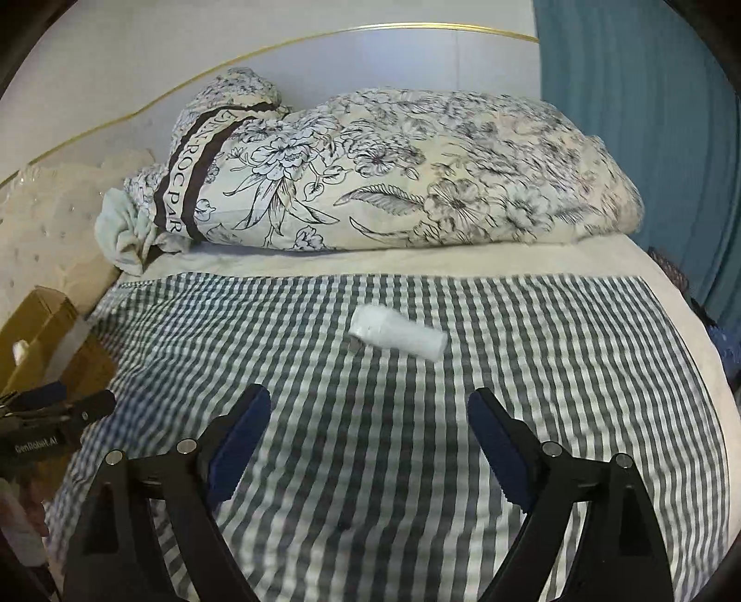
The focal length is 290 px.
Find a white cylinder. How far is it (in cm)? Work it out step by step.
Pixel: (376, 324)
Endpoints: (394, 348), (403, 315)
Span in pixels = √((403 - 394)² + (348 - 315)²) = 34 px
True span ≈ 3.5 cm
Distance = focal length × true span / span in pixels = 290 × 3.5 / 34 = 29.9 cm
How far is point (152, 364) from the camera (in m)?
0.31
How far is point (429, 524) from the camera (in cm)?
15.9
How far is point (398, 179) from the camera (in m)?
0.40
